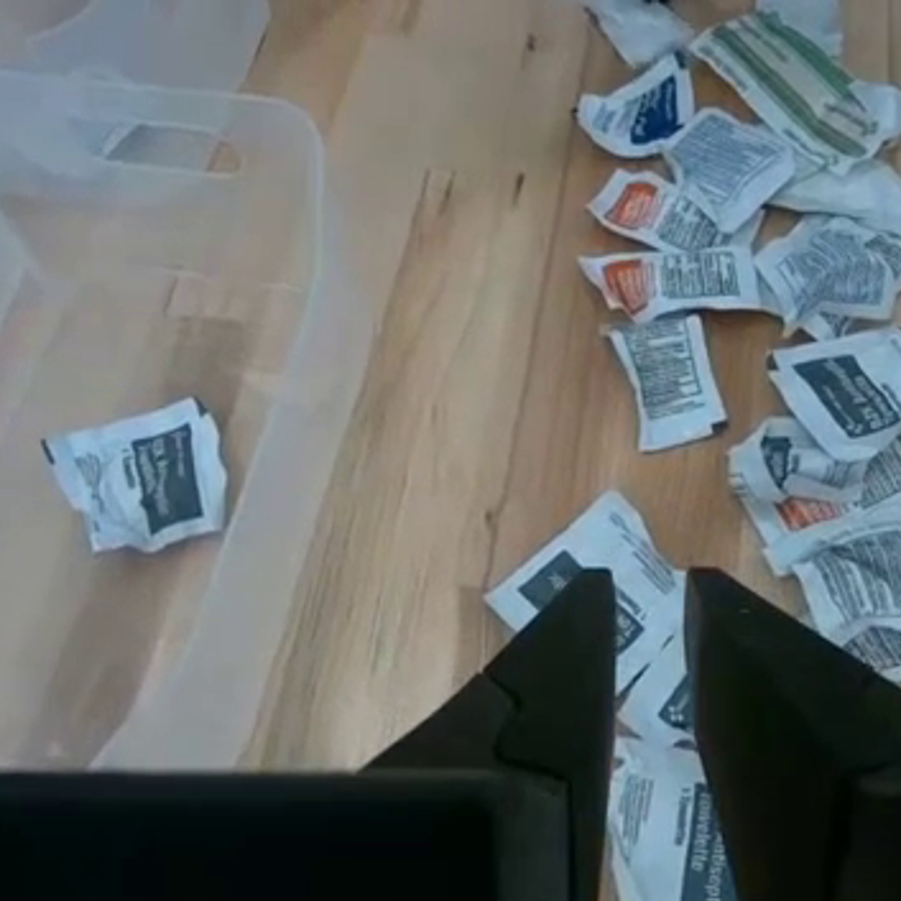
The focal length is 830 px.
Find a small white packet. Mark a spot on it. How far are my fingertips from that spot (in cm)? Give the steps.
Where the fingertips would meet: at (654, 612), depth: about 11.0 cm
Small white packet: at (139, 468), depth: about 26.8 cm
Ahead = object depth - fingertip depth = 26.8 - 11.0 = 15.8 cm
Right of the fingertips: about -15.3 cm
Down from the fingertips: about -1.9 cm
Distance = sqrt(ahead^2 + right^2 + down^2) = sqrt(15.8^2 + (-15.3)^2 + (-1.9)^2) = 22.1 cm
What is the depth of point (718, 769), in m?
0.09
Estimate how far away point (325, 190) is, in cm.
32.1
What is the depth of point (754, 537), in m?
0.26
